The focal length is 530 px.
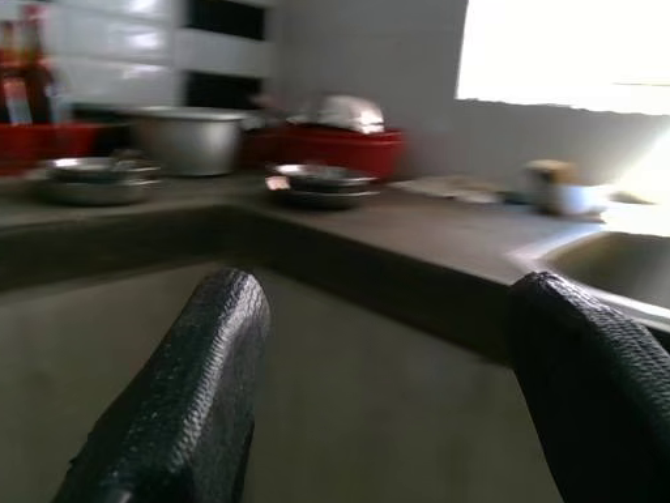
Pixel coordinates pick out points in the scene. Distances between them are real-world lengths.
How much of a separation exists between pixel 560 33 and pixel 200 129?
721 mm

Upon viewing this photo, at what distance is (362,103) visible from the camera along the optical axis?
3.489 feet

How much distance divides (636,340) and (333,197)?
0.741 meters

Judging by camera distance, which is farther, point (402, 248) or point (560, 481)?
point (402, 248)

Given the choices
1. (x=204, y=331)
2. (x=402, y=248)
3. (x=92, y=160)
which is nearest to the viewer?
(x=204, y=331)

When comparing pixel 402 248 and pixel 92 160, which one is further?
pixel 92 160

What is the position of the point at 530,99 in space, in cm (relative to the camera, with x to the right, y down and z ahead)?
(38.9, -30.0, 104.5)

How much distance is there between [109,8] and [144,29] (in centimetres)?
8.6

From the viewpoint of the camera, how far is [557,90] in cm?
105.8

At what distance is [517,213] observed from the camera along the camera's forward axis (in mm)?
894

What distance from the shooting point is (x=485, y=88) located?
1143mm

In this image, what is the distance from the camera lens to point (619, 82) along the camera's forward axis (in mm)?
987

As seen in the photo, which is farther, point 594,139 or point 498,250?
point 594,139

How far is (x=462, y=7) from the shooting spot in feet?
3.542

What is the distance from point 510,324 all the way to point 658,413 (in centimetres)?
4.3

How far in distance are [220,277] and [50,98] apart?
3.190 feet

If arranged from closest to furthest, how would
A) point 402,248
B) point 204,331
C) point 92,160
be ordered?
point 204,331
point 402,248
point 92,160

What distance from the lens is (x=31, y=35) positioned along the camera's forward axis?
894mm

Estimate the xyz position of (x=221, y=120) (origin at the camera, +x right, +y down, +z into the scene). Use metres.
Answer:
(-0.205, -0.237, 0.963)

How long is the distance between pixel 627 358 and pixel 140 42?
1.312m

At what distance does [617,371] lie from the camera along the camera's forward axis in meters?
0.069

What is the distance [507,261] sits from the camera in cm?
60.3

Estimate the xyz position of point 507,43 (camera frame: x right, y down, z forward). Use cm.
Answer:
(36.0, -43.3, 109.9)
